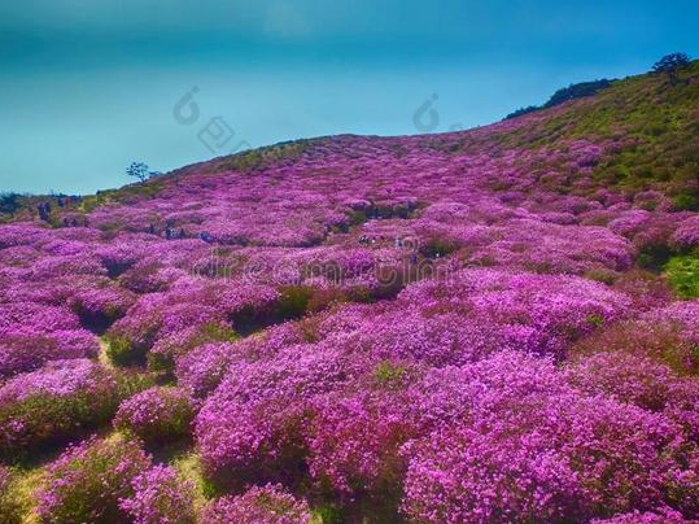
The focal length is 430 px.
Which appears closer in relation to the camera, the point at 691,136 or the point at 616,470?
the point at 616,470

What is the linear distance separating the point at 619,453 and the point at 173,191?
127 feet

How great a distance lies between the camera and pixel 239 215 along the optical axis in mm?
25830

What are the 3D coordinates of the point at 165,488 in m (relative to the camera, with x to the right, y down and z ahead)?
(-2.41, 2.97, 5.67)

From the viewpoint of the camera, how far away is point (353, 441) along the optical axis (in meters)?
5.98

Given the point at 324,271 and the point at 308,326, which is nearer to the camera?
the point at 308,326

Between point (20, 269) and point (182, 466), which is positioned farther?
point (20, 269)

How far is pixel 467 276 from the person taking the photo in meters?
12.4

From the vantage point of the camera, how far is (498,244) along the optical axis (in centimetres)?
1552

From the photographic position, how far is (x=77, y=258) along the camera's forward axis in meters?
17.3

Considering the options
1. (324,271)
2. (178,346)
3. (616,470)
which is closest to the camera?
(616,470)

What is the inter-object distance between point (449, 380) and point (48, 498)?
588cm

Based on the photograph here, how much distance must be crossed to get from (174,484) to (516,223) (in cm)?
1708

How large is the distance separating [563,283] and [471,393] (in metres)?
5.70

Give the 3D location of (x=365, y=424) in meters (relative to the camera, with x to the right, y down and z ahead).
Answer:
(0.22, 2.36, 6.29)

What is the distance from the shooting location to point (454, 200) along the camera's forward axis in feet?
86.8

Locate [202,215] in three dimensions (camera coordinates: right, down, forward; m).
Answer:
(-8.97, -2.81, 26.52)

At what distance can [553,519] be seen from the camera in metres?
4.59

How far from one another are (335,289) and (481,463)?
24.5ft

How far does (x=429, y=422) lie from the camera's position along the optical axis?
6341 mm

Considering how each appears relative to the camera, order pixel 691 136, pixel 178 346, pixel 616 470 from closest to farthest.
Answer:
1. pixel 616 470
2. pixel 178 346
3. pixel 691 136

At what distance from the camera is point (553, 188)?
2621cm

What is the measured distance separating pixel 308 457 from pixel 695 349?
6593 mm
